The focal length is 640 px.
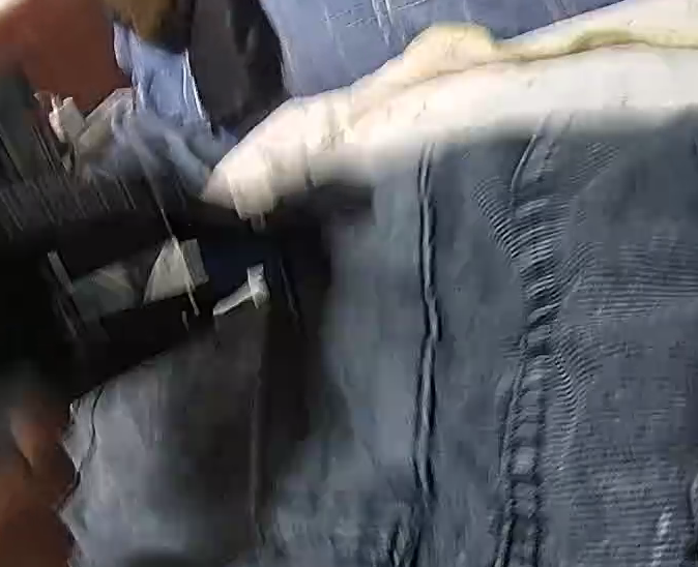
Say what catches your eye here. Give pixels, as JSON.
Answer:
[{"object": "blue denim pants", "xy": [627, 388]}]

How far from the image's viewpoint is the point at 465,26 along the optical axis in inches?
19.85

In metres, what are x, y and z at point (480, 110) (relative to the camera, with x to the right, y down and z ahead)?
(0.085, -0.123, 0.428)

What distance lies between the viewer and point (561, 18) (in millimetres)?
448

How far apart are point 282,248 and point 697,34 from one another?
0.291 metres

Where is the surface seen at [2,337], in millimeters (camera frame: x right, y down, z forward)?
(-105, 9, 172)

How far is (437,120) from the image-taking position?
46.7 cm

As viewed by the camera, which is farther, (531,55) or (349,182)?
(531,55)

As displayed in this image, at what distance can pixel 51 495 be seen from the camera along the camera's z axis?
0.166m

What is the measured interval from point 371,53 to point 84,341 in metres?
0.466

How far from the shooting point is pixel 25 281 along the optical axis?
0.171 meters

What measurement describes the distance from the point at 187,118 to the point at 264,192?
1.961 ft

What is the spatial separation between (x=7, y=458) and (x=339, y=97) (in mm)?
494

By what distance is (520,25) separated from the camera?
0.473m

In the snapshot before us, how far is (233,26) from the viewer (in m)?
0.647

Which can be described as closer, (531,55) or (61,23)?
(531,55)

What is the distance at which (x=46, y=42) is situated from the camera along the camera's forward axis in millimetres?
1042
